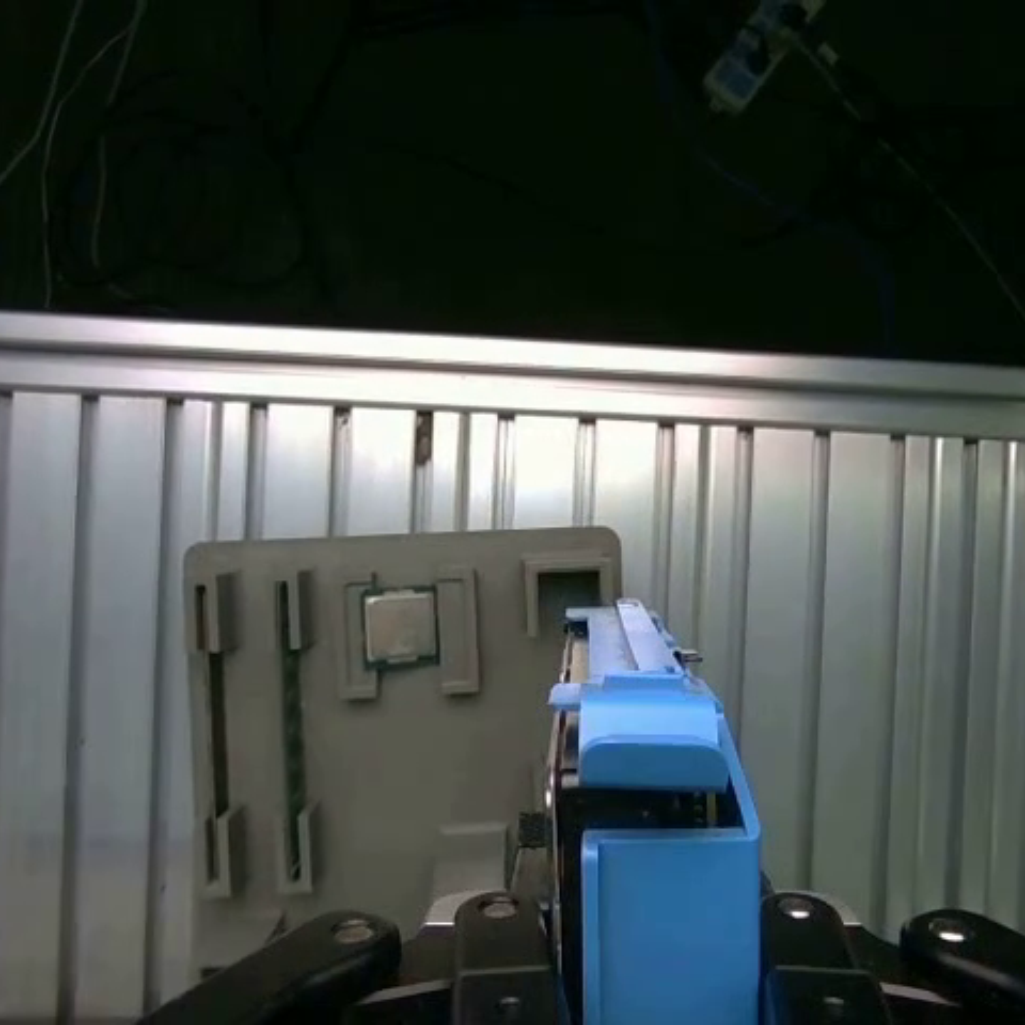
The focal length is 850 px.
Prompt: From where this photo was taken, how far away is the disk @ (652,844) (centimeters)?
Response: 10.7cm

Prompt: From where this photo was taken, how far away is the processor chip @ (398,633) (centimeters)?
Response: 39.5cm

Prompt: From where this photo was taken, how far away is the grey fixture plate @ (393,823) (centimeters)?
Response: 40.2cm

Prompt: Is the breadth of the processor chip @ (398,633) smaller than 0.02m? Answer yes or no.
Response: No

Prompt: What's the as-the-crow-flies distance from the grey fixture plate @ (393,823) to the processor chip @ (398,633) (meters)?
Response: 0.092m

